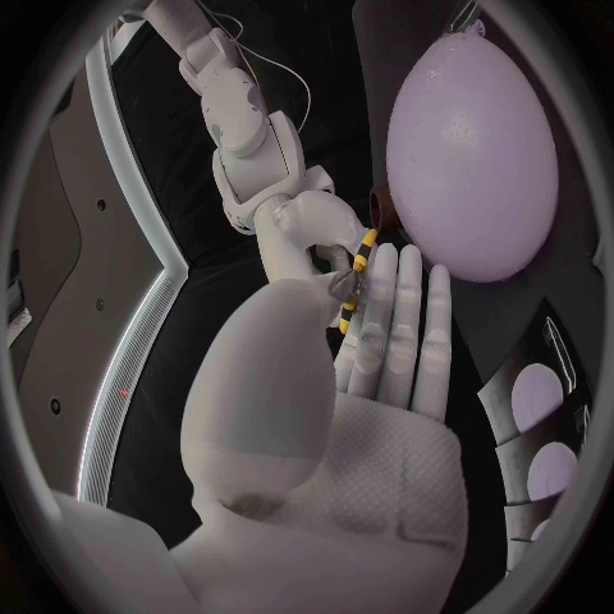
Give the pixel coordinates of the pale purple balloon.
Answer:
(473,154)

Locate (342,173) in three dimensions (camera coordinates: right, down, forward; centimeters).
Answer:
(21.4, -69.4, 97.8)

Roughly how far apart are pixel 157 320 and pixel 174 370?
1.816ft

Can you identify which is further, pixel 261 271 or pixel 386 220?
pixel 261 271

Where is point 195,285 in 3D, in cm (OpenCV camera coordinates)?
(-98.5, -15.1, 130.5)

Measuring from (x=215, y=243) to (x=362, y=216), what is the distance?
1.191 m

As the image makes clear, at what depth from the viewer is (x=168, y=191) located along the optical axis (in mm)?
1006

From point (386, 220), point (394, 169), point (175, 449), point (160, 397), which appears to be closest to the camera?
point (394, 169)

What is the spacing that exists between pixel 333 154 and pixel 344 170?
4.52 inches

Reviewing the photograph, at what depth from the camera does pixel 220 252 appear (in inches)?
53.35

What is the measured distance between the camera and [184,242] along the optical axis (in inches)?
51.68

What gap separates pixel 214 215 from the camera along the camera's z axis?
3.839 ft

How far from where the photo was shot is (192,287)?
1.305 m

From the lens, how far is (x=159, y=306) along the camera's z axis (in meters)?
1.135

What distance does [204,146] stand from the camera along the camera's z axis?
84.2 cm

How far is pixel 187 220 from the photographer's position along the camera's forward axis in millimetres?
1182

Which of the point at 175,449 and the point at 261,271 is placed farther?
the point at 261,271

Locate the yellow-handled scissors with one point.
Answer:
(358,262)

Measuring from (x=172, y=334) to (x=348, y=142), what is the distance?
1.583 metres
